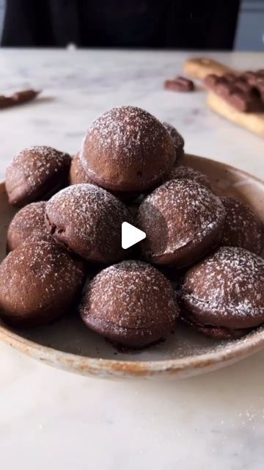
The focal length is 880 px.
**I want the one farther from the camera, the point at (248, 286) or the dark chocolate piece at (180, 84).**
dark chocolate piece at (180, 84)

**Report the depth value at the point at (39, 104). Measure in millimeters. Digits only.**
865

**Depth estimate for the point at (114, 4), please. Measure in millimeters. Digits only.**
1117

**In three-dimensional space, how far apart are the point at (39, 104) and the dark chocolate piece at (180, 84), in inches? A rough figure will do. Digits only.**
6

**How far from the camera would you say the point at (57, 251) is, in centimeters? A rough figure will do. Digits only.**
52

